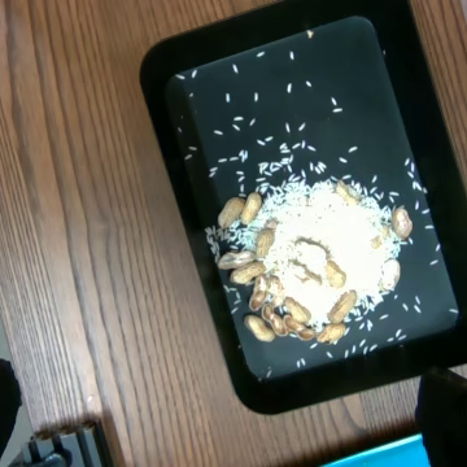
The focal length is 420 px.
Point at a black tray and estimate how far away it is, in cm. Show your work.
Position in the image: (453, 337)
Edge pixels: (189, 238), (453, 158)
Apparent size = sqrt((453 - 189)**2 + (238 - 158)**2) = 276 px
True size ~ 19.4 cm
Distance = focal length * true size / apparent size = 420 * 19.4 / 276 = 29.5 cm
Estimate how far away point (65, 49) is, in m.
0.333
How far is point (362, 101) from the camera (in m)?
0.318
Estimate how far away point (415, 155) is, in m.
0.314
